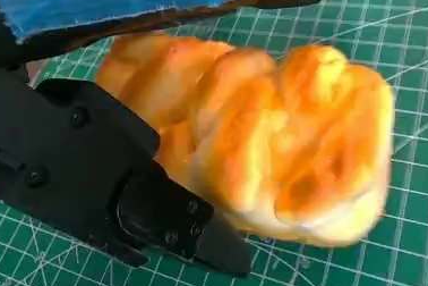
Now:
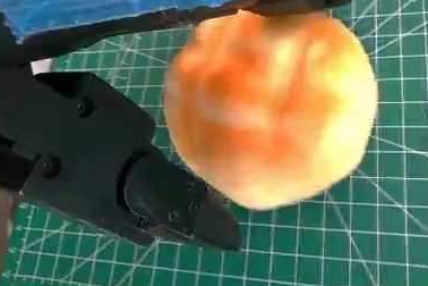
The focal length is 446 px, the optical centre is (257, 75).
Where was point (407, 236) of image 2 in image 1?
out of view
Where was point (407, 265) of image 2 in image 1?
out of view
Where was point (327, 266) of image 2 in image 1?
out of view
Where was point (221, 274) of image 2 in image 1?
out of view
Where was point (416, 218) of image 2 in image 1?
out of view
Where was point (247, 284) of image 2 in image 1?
out of view
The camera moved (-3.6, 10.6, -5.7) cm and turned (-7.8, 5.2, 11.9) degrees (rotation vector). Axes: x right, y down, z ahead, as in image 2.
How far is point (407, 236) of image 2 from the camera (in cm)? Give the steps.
Same point in image 1: out of view, so can't triangulate
Depth by eye ~ 15.6 cm
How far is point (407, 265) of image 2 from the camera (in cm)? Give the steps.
Same point in image 1: out of view, so can't triangulate
Depth by eye ~ 15.3 cm
